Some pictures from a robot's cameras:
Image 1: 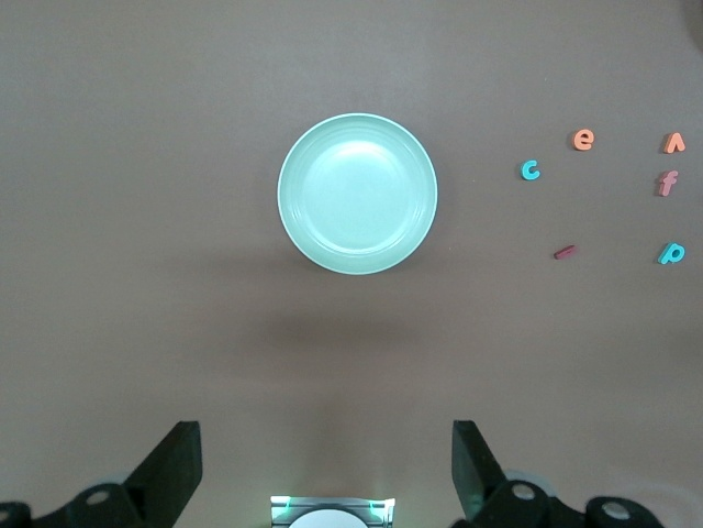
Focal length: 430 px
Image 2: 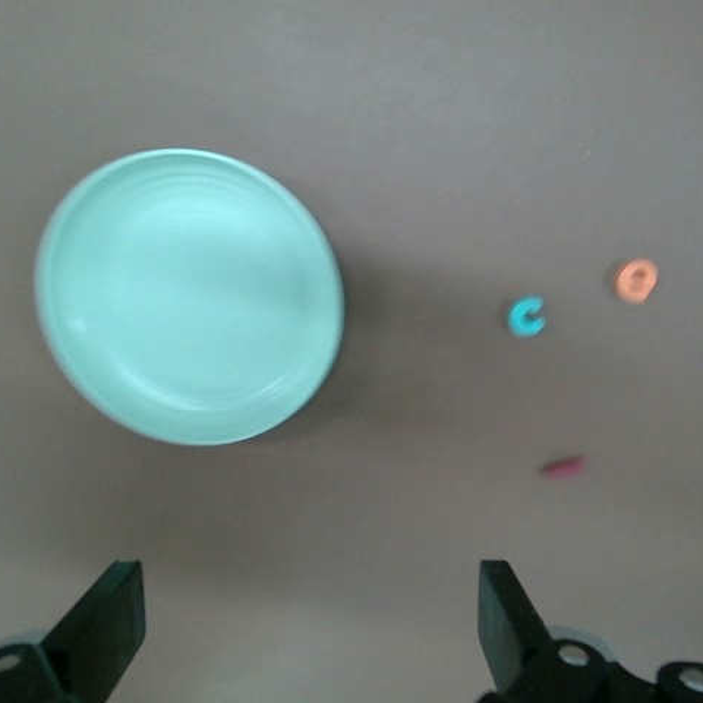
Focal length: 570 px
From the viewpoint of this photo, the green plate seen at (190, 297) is three hundred eighty-eight millimetres away.
